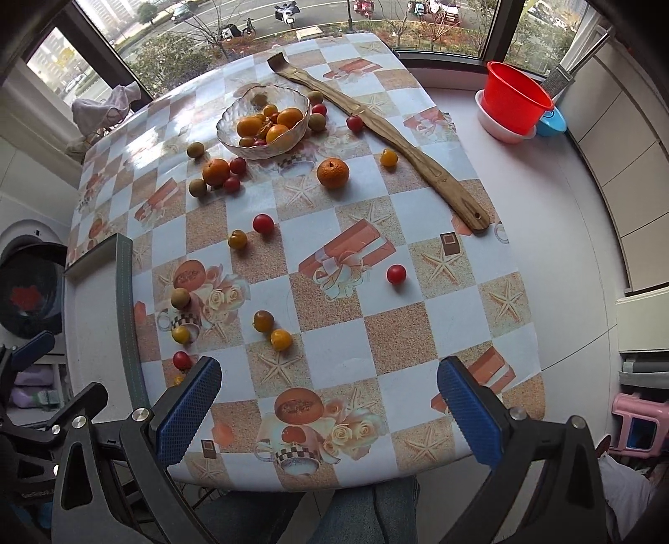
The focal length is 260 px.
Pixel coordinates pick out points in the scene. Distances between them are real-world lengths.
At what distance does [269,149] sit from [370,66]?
0.884 feet

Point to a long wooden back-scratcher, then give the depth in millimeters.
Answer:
(402, 144), 280 millimeters

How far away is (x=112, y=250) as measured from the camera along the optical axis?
30.9 cm

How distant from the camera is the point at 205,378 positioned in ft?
0.310

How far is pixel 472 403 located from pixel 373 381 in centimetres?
18.1

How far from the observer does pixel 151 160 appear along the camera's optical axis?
0.346 metres

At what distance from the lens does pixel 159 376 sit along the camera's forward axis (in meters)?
0.274

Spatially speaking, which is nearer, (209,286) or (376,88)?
(209,286)

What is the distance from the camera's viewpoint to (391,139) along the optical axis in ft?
0.926

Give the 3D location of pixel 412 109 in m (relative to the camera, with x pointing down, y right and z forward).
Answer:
(-0.259, 0.125, 0.297)

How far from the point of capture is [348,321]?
26.1 cm

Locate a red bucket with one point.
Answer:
(517, 98)

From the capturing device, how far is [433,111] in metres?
0.293

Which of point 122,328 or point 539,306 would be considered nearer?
point 122,328

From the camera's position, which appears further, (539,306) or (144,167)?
(539,306)

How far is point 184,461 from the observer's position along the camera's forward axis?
242mm

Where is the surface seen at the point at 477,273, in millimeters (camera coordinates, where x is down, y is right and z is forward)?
(-14, 166, 251)

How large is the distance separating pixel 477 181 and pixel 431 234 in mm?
108

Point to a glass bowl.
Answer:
(234, 142)

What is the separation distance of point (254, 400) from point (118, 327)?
20.9cm
